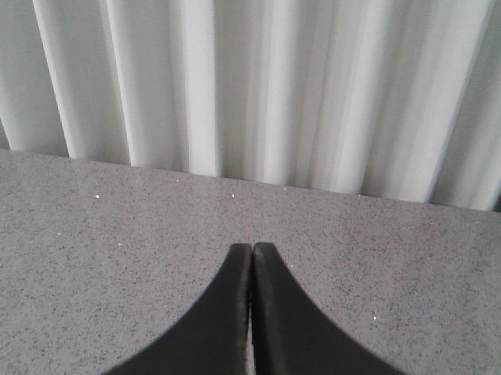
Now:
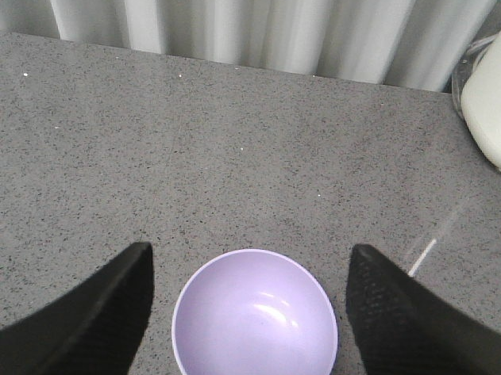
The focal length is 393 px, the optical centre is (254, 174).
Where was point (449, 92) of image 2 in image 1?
out of view
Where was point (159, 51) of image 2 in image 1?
[214, 174]
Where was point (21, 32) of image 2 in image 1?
[97, 159]
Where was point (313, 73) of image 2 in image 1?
[358, 192]
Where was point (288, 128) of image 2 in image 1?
[337, 246]
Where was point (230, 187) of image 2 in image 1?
hidden
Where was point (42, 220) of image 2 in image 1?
[99, 335]
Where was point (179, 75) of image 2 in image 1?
[232, 195]
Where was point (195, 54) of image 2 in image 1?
[246, 175]
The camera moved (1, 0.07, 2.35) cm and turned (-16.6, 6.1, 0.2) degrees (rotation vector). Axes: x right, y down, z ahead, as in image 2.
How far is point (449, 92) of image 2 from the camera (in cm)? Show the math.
Same point in image 1: out of view, so can't triangulate
Depth ~ 66.8 cm
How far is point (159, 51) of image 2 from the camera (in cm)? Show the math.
Same point in image 1: (214, 174)
Lens distortion: small
Without the rotation = (214, 174) rotated by (16.6, -6.1, -0.2) degrees = (168, 56)
Shift in x = 168 - 159 = 9 px, too small to triangulate
Depth ~ 65.4 cm
